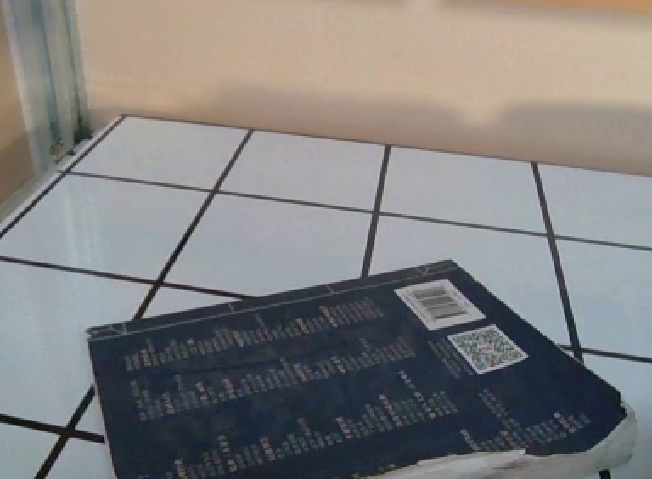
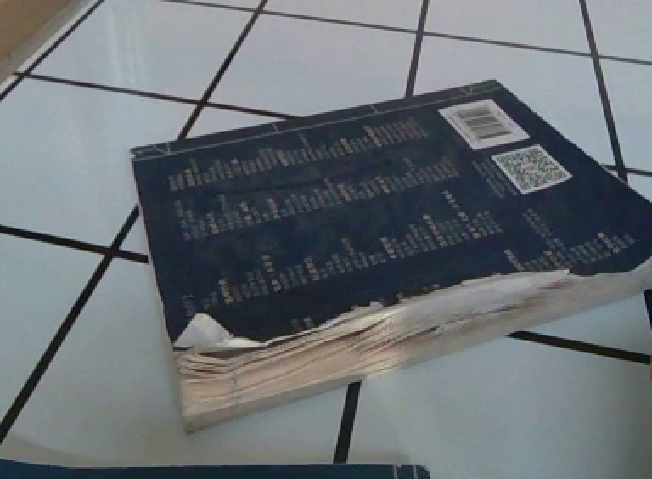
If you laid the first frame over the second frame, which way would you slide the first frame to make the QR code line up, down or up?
up
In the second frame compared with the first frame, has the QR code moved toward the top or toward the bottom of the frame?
toward the top
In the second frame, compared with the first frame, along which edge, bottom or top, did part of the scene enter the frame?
bottom
